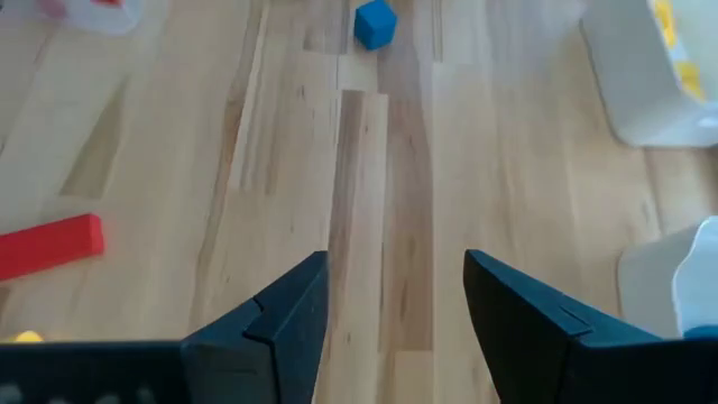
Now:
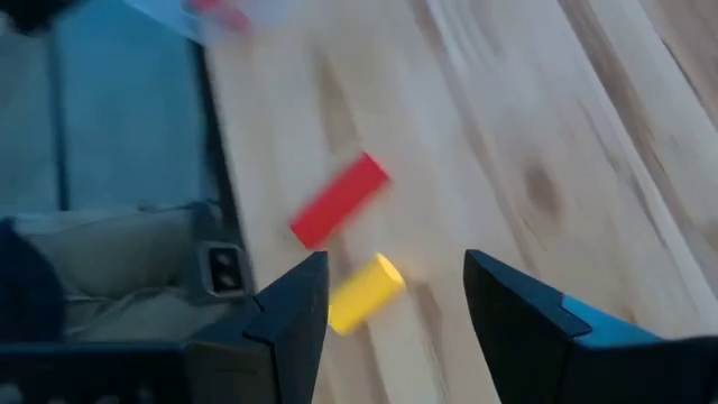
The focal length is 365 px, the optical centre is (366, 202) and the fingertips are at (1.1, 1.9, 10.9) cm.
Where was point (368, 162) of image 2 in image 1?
[92, 222]
